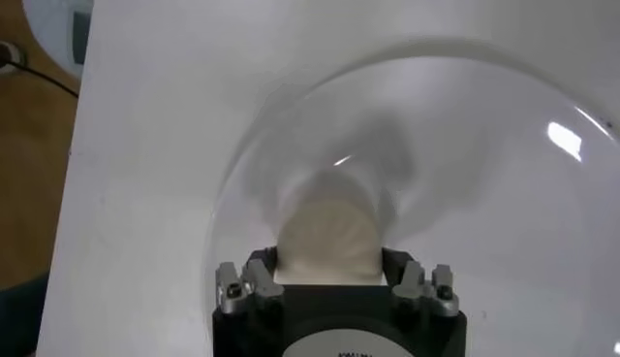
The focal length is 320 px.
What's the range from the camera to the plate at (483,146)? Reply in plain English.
22.7 cm, roughly.
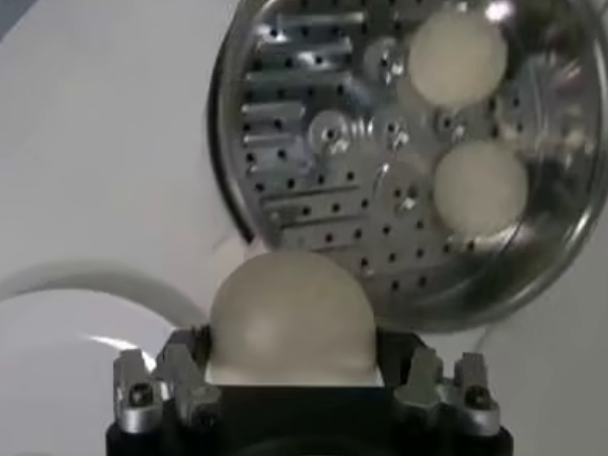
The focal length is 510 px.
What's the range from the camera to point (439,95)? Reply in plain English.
40.6 cm, roughly.
